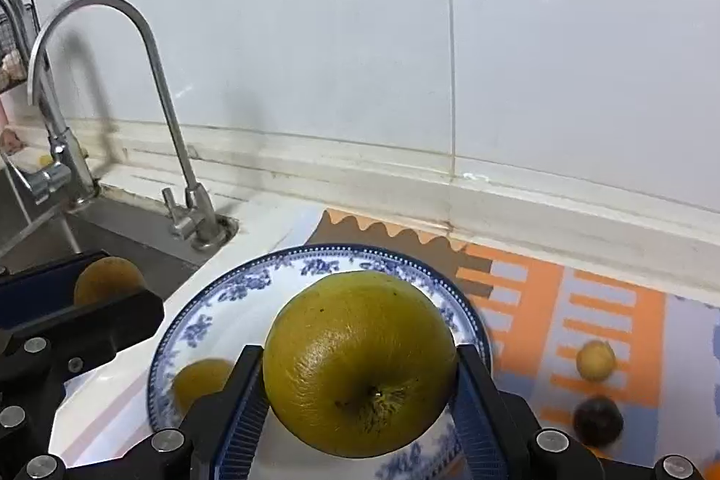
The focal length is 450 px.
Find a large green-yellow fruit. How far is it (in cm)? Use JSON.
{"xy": [358, 356], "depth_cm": 9.6}
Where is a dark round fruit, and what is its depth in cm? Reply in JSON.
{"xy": [596, 418], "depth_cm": 20.1}
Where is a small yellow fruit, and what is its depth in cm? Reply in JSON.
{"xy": [107, 277], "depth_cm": 14.2}
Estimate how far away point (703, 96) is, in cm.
22.9
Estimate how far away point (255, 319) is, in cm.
31.4
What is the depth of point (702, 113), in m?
0.236
